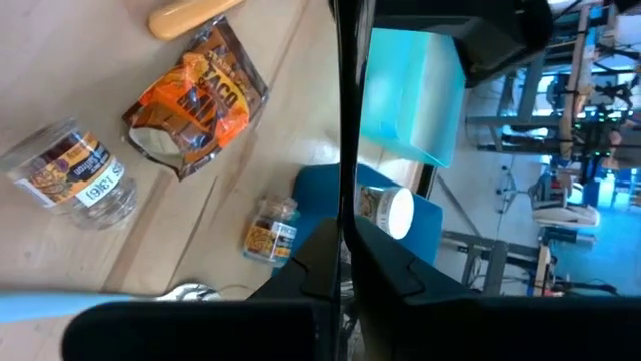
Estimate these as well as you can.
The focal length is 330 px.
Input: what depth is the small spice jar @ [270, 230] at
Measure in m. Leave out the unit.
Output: 0.27
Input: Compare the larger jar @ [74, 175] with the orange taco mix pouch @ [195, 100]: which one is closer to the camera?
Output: larger jar
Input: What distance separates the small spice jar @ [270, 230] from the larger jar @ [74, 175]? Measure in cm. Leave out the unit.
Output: 15
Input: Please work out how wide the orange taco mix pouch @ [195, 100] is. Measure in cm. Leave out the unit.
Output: 6
